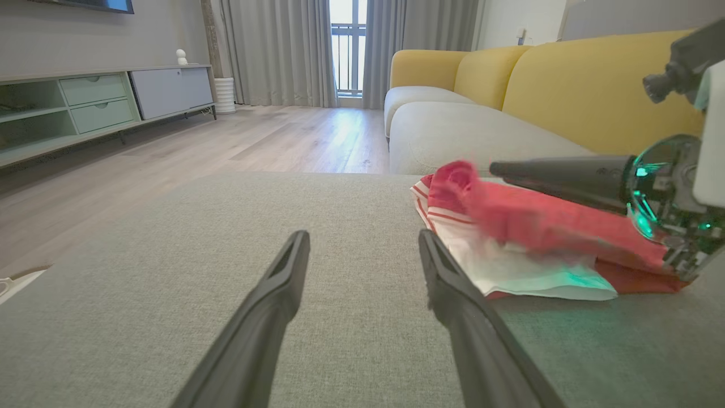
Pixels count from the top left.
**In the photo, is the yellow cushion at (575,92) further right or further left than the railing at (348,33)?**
right

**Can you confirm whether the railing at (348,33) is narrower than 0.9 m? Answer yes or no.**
yes

